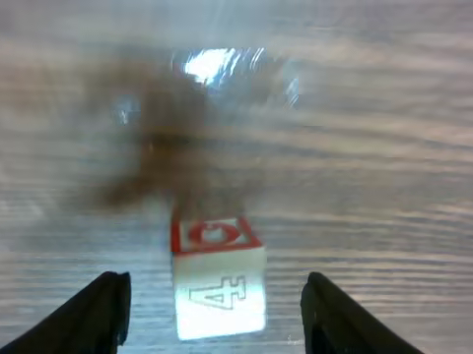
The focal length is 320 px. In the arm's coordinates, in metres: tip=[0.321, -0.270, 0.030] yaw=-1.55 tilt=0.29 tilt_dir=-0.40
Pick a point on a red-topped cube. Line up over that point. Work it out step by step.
Red-topped cube: pixel (220, 258)
Spot straight below the gripper: (201, 286)
Error right in the image ≈ 0.005 m
Error up in the image ≈ 0.009 m
Image right, in the arm's axes = (cos(yaw), sin(yaw)) = (cos(-1.55), sin(-1.55)) = (0.021, -1.000)
Image up, in the arm's axes = (-sin(yaw), cos(yaw)) = (1.000, 0.021)
Move = error right * image right + error up * image up = 0.005 * (0.021, -1.000) + 0.009 * (1.000, 0.021) = (0.009, -0.005) m
Goal = tip + move = (0.321, -0.270) + (0.009, -0.005) = (0.330, -0.275) m
Length of the move = sqrt(0.009^2 + (-0.005)^2) = 0.010 m
Lined up before the move (within 0.02 m)? 0.010 < 0.02, so yes
